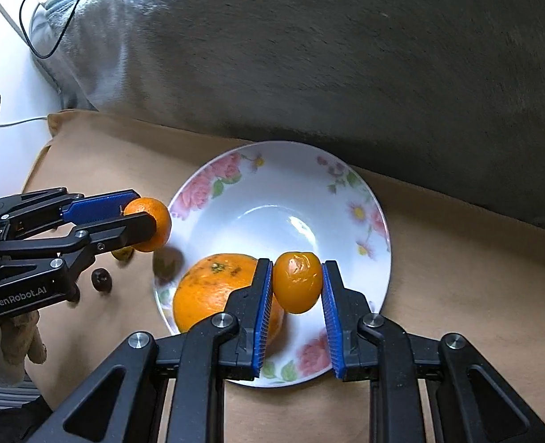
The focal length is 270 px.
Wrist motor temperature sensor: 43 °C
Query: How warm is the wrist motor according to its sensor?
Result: The wrist motor temperature sensor reads 43 °C.
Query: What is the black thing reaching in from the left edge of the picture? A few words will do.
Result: another robot gripper
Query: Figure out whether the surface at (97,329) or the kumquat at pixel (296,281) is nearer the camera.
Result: the kumquat at pixel (296,281)
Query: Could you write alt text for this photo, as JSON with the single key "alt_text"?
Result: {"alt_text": "Two black robot grippers each hold a small orange fruit near a white floral plate on a tan tabletop."}
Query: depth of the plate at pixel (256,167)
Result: about 210 mm
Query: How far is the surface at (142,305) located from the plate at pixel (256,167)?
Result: about 183 mm
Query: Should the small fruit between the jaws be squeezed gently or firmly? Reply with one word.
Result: Gently
